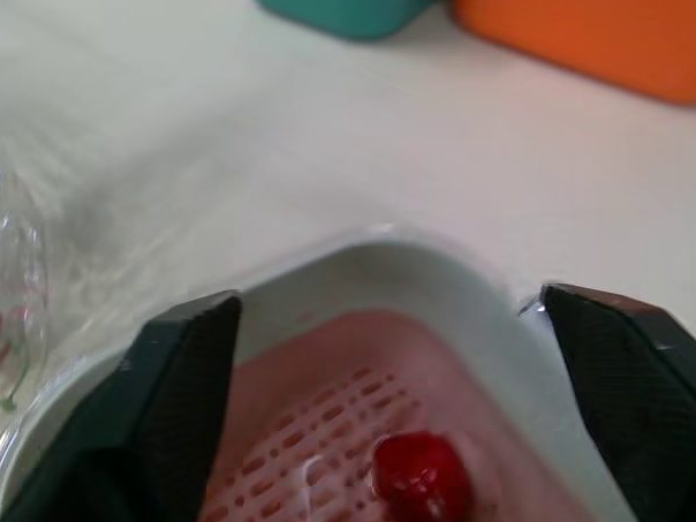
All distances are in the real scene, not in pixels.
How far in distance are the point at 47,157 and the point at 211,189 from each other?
10.7 centimetres

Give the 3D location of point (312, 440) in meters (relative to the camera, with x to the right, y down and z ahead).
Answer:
(-0.013, 0.066, 0.165)

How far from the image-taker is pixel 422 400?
170mm

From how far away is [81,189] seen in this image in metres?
0.26

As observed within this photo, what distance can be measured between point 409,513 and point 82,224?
0.22 metres

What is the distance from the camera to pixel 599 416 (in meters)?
0.08

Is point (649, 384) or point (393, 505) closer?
point (649, 384)

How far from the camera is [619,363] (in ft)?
0.24

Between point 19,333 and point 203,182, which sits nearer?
point 19,333

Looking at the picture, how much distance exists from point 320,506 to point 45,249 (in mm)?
198

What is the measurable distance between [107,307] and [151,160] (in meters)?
0.11

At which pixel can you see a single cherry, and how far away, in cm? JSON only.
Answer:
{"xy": [421, 478], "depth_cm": 14.8}

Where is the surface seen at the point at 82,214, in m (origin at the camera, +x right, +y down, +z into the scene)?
(-0.148, -0.026, 0.251)

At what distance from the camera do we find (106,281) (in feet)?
0.75

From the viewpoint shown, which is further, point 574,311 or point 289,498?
point 289,498

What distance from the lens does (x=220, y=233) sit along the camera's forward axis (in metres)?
0.26

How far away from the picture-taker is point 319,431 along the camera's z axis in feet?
0.55

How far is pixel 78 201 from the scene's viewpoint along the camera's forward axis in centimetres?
25.6
